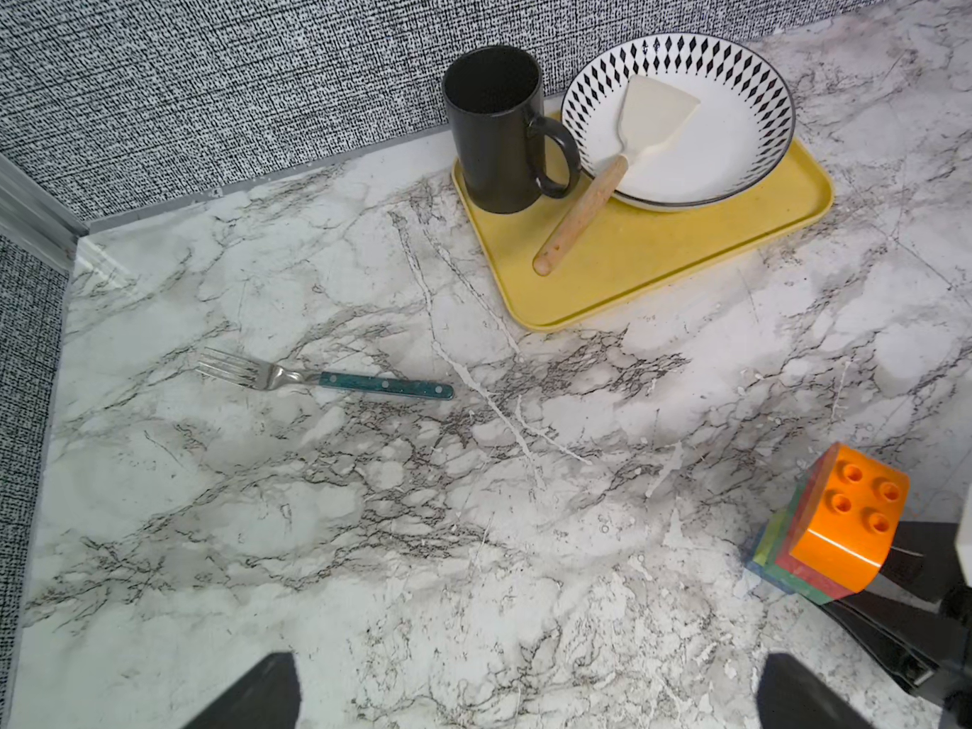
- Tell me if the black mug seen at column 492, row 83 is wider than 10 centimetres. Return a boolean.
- False
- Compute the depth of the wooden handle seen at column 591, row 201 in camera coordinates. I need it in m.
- 0.337 metres.
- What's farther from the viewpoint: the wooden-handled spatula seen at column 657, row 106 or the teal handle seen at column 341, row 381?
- The wooden-handled spatula.
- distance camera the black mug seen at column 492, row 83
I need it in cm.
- 40.6 centimetres.
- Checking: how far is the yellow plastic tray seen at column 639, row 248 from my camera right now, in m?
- 0.416 metres.
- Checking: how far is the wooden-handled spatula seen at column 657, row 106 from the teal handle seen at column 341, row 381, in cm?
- 38.2 centimetres.
